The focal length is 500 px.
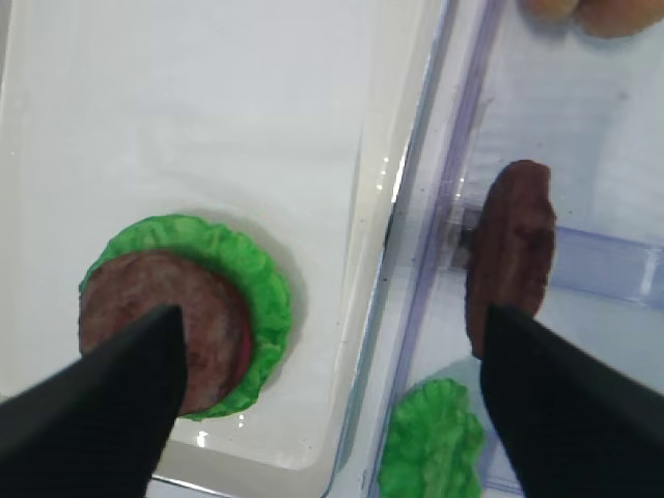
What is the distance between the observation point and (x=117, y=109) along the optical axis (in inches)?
11.56

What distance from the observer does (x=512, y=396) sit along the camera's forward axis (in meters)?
0.105

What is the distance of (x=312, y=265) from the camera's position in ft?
0.969

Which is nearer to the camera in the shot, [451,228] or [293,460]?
[451,228]

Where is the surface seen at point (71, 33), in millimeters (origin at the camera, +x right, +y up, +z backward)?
(-150, 113, -290)

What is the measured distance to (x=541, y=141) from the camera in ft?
0.900

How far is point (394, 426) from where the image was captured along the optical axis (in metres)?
0.293

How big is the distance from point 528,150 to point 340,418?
0.190 meters

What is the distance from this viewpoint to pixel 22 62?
29.5cm

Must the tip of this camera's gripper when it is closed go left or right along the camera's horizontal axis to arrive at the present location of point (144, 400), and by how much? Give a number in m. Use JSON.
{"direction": "left", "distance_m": 0.036}

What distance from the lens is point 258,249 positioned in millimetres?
274

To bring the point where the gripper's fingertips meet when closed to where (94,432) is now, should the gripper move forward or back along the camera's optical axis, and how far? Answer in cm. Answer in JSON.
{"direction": "back", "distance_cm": 4.3}

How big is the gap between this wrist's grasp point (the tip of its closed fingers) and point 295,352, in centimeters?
19.0

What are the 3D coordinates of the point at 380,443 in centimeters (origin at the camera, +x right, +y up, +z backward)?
(2.7, -12.8, -30.9)

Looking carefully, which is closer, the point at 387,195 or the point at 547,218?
the point at 547,218

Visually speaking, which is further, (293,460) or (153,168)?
(293,460)

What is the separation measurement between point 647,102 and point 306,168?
183mm

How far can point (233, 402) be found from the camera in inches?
11.33

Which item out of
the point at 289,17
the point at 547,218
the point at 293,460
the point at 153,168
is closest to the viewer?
the point at 547,218

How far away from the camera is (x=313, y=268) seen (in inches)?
11.63

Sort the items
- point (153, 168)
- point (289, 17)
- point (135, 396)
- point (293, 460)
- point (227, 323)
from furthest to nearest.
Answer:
point (293, 460), point (153, 168), point (289, 17), point (227, 323), point (135, 396)

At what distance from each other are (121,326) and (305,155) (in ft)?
0.434

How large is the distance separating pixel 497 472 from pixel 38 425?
0.975ft

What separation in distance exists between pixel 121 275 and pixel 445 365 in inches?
7.38

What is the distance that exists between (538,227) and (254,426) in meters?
0.216

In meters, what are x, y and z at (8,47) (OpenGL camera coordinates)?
(-0.188, 0.107, -0.294)

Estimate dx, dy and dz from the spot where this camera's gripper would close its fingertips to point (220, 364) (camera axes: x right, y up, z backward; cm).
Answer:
(-5.7, -4.1, -13.2)
